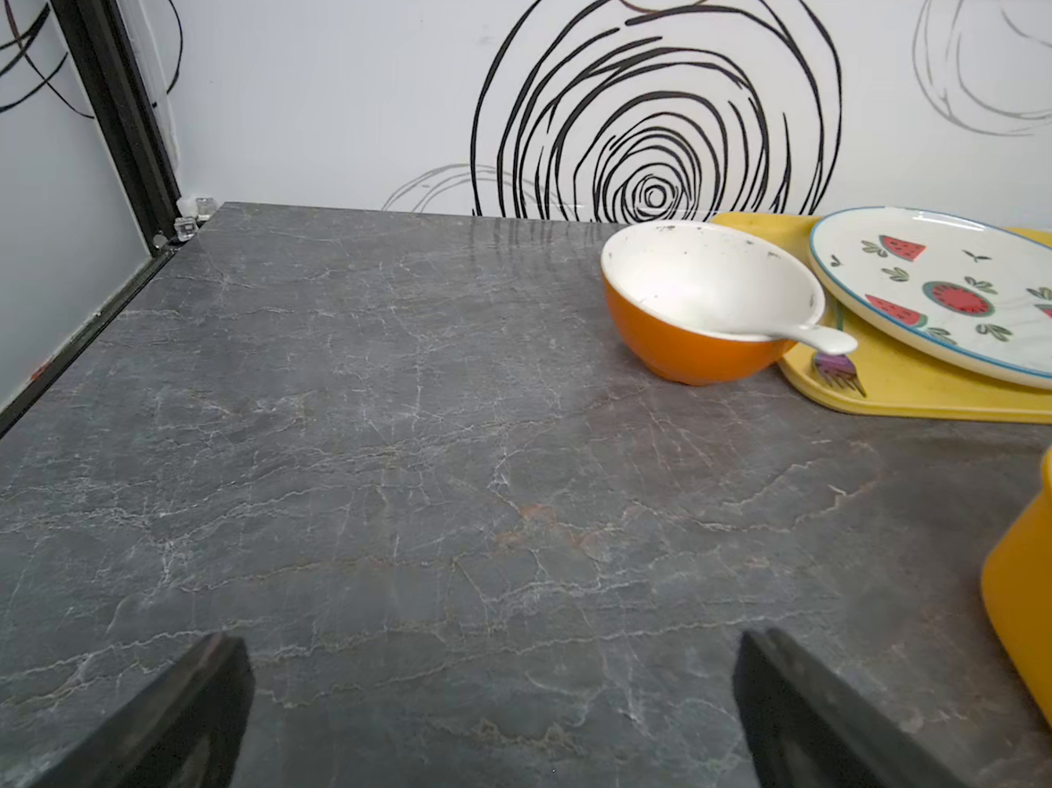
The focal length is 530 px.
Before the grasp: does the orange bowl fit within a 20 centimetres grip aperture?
Yes
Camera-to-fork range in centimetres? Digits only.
30.8
